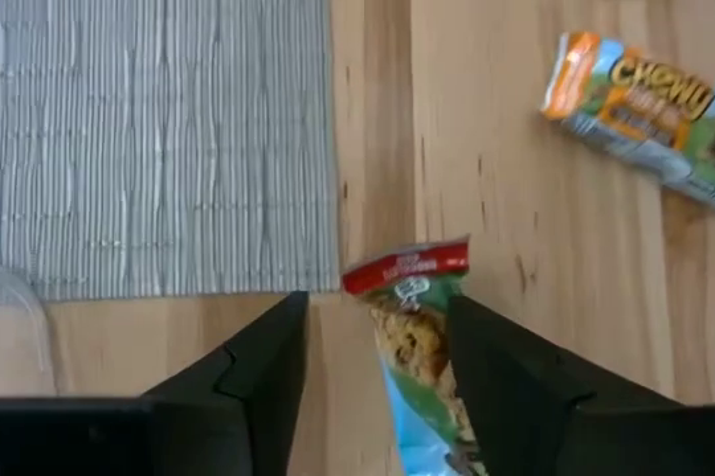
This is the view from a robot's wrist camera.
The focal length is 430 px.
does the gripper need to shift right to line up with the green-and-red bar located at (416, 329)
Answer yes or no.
yes
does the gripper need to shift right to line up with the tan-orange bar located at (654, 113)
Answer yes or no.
yes
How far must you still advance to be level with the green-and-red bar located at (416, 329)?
Roughly 0.9 in ahead of the tips.
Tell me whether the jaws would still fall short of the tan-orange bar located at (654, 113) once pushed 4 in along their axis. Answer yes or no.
no
